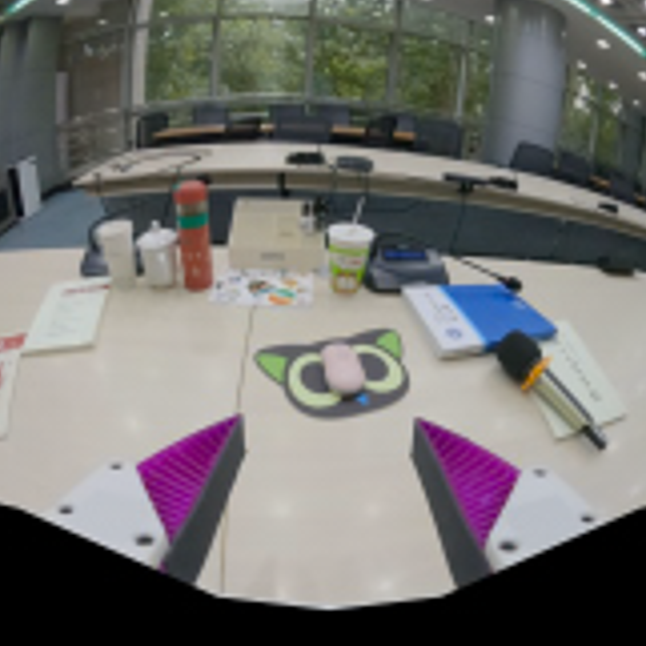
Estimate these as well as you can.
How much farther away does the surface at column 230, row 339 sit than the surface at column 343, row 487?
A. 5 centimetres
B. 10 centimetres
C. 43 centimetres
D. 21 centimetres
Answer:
D. 21 centimetres
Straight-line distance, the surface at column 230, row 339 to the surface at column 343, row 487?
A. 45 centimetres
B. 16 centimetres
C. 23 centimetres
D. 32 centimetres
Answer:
D. 32 centimetres
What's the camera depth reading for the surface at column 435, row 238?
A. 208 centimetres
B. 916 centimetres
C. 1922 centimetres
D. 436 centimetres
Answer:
A. 208 centimetres
